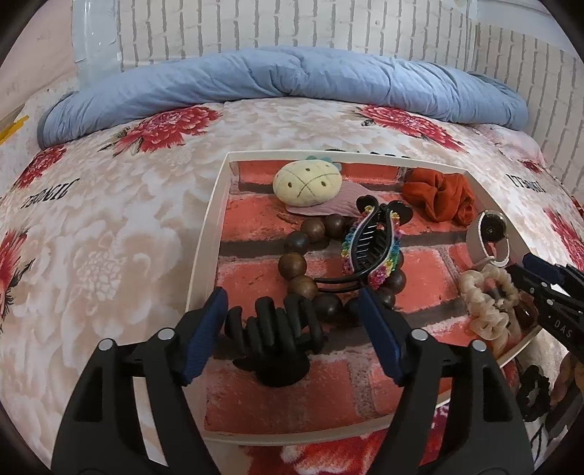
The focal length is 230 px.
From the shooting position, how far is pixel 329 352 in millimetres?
122

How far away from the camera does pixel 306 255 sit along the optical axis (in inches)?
6.79

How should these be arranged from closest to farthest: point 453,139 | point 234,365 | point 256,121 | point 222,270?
point 234,365
point 222,270
point 256,121
point 453,139

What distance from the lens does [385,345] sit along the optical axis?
7.5cm

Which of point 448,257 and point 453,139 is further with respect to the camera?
point 453,139

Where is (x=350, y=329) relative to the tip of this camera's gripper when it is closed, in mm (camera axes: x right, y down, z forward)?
(38, 27, 2)

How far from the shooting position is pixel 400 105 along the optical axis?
0.53 meters

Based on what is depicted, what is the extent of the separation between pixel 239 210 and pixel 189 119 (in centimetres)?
35.0

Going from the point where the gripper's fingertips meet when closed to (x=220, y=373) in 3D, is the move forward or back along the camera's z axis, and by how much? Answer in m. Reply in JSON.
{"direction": "back", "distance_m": 0.022}

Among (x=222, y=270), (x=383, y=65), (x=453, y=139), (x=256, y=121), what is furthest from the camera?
(x=383, y=65)

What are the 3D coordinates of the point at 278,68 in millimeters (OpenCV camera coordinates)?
(-34, -414, 463)

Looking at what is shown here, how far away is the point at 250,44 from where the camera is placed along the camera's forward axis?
0.69m

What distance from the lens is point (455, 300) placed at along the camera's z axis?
146 millimetres

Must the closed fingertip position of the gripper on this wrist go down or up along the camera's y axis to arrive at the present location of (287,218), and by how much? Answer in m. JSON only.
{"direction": "up", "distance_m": 0.047}

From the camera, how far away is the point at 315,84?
0.49 m

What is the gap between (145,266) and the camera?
0.515 ft

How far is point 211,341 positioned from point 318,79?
0.60 meters

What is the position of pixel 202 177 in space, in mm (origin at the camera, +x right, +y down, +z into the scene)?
(-106, -66, 248)

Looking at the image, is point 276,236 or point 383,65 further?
point 383,65

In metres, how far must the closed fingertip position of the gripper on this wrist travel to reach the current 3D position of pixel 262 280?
0.03

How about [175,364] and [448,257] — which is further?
[448,257]

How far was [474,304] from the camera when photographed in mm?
123

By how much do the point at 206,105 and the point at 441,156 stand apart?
0.54m

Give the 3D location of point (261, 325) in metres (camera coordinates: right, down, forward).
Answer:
(-0.013, 0.041, 0.093)

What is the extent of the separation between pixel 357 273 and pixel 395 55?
1.15 m

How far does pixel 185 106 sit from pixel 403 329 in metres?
0.64

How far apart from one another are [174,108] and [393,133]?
53.7 centimetres
